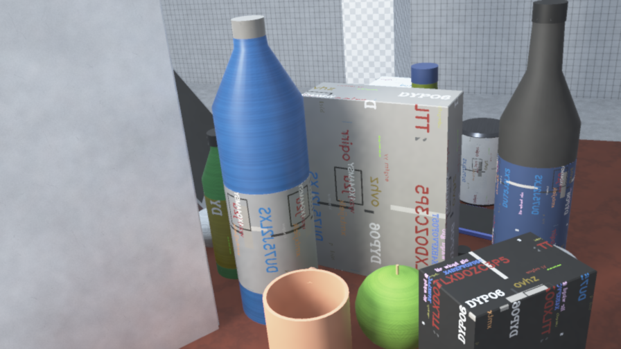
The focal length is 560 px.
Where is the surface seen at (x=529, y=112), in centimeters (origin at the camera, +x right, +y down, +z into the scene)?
(20.9, -5.9, 53.4)

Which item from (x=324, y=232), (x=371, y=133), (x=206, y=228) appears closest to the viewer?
(x=371, y=133)

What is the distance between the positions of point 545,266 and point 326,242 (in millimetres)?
330

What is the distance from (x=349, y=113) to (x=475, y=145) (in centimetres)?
25.3

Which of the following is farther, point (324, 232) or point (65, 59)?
point (324, 232)

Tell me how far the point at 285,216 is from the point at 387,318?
135 mm

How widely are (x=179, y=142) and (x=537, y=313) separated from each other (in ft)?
1.06

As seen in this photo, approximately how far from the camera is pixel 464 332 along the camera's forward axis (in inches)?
13.49

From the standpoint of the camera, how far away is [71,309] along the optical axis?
49.0 cm

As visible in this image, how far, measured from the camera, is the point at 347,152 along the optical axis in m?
0.60

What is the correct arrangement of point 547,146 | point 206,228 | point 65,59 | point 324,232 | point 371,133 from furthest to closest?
point 206,228 → point 324,232 → point 371,133 → point 547,146 → point 65,59

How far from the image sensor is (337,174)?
621mm

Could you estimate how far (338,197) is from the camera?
633mm

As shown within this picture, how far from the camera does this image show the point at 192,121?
998 mm

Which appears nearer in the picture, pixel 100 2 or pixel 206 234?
pixel 100 2

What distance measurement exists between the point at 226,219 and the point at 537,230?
1.100ft

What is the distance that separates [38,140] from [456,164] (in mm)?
395

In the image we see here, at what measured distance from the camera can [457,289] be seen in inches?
13.91

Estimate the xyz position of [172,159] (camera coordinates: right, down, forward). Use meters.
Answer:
(-0.125, -0.013, 0.505)

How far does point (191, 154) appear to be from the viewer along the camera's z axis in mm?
904

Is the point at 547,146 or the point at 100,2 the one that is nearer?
the point at 100,2

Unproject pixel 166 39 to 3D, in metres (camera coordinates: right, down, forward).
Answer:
(-0.122, -0.115, 0.476)

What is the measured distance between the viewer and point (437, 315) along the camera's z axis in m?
0.37
